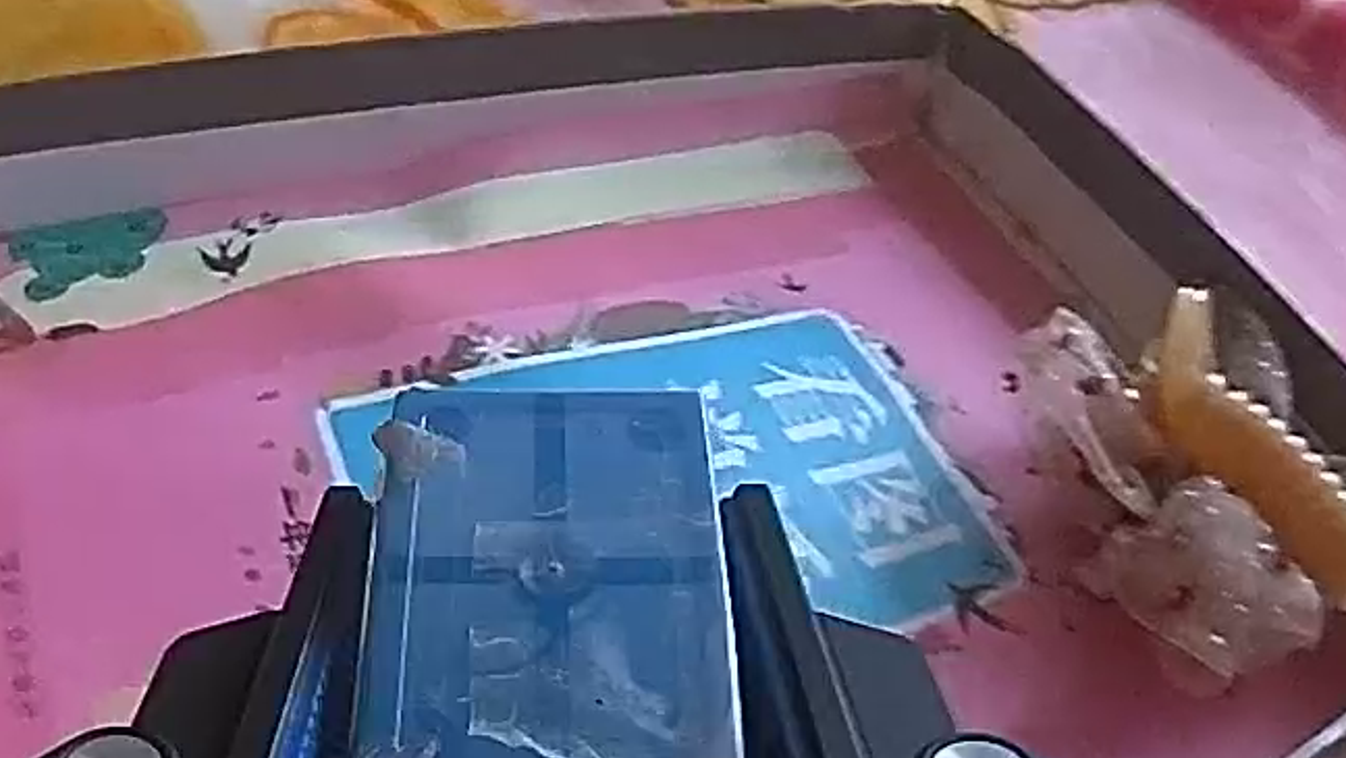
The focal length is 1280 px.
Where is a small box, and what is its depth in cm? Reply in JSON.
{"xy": [545, 675], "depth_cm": 8.9}
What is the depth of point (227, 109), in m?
0.288
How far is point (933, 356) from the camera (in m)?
0.284
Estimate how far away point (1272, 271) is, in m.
0.332
